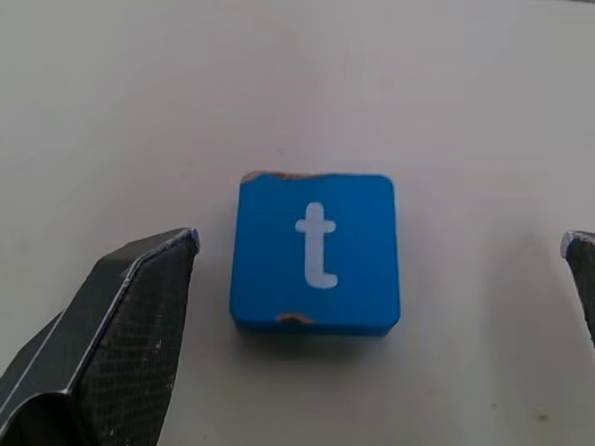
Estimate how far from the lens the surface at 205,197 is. 11.0 cm
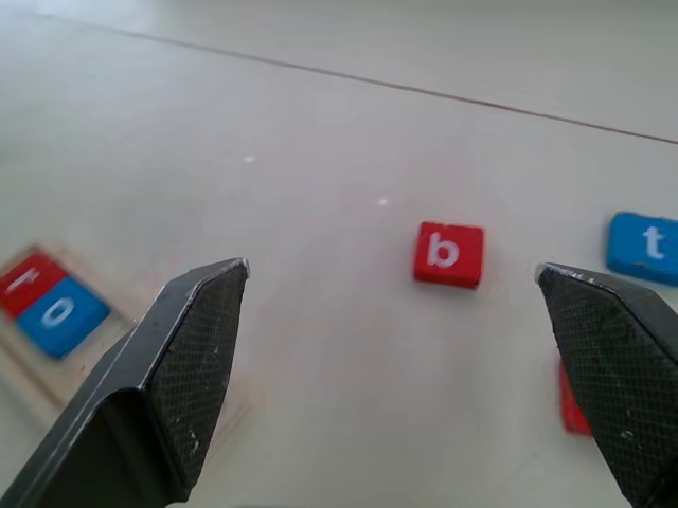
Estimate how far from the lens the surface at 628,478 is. 6.8 cm
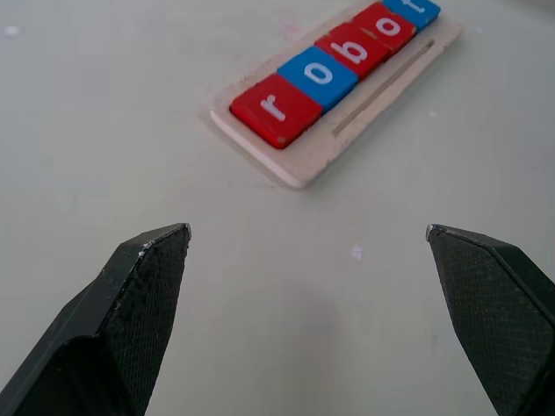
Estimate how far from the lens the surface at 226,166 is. 15.3 cm
